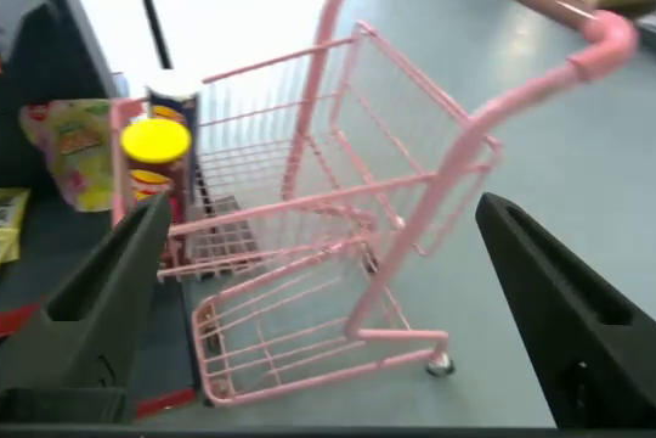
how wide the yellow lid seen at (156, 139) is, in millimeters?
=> 67
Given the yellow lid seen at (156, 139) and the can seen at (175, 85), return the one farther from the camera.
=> can
